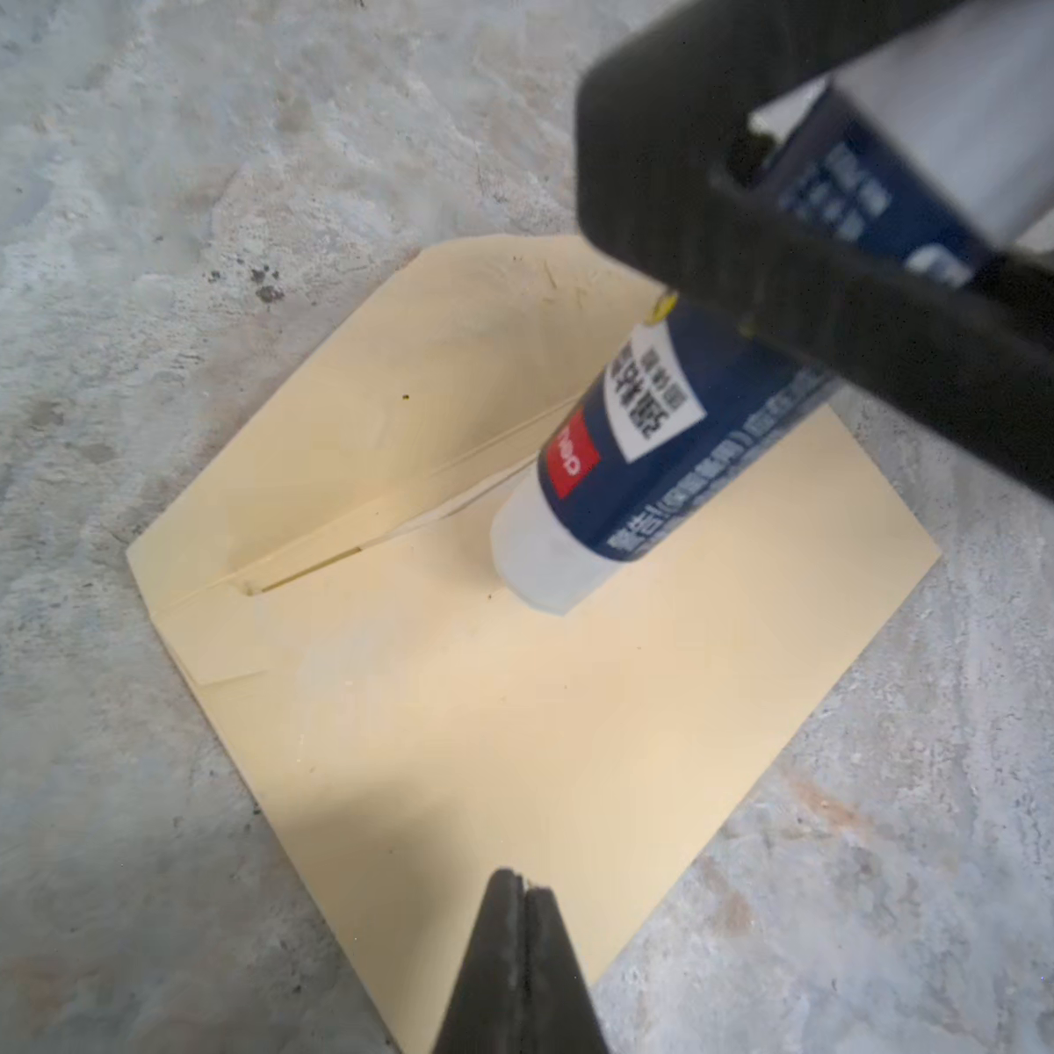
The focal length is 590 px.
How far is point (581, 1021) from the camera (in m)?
0.063
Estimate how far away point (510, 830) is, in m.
0.129
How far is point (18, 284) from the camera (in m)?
0.137
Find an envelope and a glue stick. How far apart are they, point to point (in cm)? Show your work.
Envelope: at (451, 733), depth ≈ 13.2 cm
Glue stick: at (954, 133), depth ≈ 5.2 cm
Offset in the image plane ≈ 8.9 cm
Depth offset = 13.2 - 5.2 = 8.0 cm
Total distance = √(offset in the image plane² + depth offset²) = √(8.9² + 8.0²) = 12.0 cm
